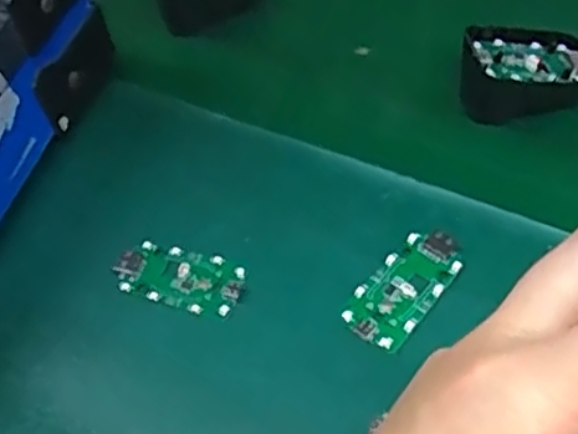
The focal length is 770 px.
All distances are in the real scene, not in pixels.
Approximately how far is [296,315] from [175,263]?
0.219ft

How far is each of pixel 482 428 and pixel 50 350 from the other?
0.257 m

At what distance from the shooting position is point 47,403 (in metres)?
0.342

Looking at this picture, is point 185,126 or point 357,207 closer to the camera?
point 357,207

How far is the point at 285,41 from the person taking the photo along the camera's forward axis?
1.417 meters

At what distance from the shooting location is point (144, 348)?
13.94 inches

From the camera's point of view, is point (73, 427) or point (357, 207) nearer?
point (73, 427)

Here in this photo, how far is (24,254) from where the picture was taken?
38.8cm

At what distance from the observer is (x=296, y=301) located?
14.13 inches

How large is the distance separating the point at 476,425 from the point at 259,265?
0.756ft

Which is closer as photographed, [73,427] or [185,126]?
[73,427]

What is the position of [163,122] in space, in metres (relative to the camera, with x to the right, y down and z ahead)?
(-0.070, -0.053, 0.432)

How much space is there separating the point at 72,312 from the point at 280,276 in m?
0.102

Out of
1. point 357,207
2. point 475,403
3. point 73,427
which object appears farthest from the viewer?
point 357,207

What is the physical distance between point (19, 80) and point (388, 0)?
1.204 metres

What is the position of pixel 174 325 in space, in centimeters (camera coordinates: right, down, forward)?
(-5.3, 5.0, 35.9)

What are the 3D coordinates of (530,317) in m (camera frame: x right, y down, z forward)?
(0.054, 0.023, 0.176)

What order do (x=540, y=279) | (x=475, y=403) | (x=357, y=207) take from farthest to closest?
1. (x=357, y=207)
2. (x=540, y=279)
3. (x=475, y=403)

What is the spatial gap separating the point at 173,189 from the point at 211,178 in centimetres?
2.1

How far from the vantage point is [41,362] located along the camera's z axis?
13.98 inches

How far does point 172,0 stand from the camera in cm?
47.9

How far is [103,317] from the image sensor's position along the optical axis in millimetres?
364

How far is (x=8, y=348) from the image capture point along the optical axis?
0.359 metres
